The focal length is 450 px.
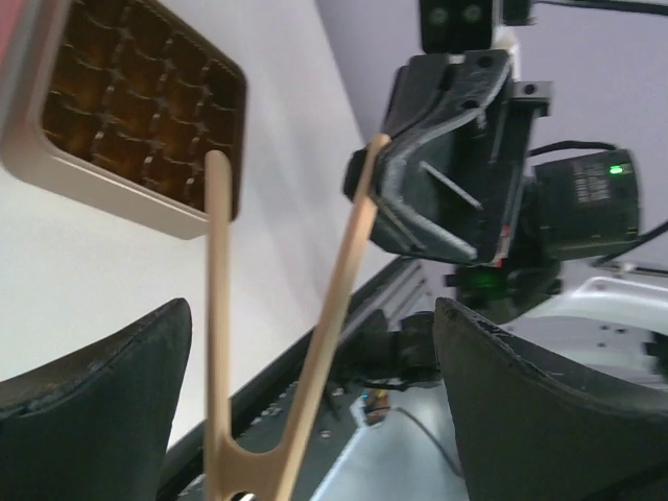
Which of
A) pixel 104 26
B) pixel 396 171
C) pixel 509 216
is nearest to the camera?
pixel 396 171

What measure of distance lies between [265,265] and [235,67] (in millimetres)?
217

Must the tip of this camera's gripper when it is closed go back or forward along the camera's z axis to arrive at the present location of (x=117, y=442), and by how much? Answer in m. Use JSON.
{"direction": "back", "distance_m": 0.058}

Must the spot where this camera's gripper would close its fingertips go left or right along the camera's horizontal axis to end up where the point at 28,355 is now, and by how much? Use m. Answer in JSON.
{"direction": "left", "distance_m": 0.203}

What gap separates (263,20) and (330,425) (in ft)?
1.805

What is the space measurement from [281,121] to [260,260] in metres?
0.209

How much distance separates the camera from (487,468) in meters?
0.102

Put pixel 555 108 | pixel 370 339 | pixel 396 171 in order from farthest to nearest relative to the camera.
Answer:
pixel 555 108 > pixel 370 339 > pixel 396 171

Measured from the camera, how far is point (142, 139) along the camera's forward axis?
0.363 meters

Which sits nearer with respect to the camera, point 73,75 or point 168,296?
point 73,75

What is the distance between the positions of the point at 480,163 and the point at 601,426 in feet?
0.543

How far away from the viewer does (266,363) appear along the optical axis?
1.604 feet

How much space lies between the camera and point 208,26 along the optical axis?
52.3cm

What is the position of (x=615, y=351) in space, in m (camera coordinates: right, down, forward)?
(0.279, 0.100, 0.453)

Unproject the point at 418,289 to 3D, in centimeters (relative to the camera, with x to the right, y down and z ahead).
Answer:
(15.9, 7.5, 86.1)

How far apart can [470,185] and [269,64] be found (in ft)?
1.596

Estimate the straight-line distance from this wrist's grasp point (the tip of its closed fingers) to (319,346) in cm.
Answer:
1.6

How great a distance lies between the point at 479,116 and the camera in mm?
199

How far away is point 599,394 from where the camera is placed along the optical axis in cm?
7.2

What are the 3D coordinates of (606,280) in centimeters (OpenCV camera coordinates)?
(21.1, 2.3, 35.4)

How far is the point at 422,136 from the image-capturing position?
169 mm

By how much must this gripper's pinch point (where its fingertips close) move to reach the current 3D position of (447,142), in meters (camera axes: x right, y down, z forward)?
(0.056, -0.065, 0.045)

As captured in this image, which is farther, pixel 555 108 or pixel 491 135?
pixel 555 108

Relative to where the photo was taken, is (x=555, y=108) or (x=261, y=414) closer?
(x=261, y=414)

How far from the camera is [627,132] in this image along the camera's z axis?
0.671 meters

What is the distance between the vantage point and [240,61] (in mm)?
560

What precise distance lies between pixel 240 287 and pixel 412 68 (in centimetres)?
31.7
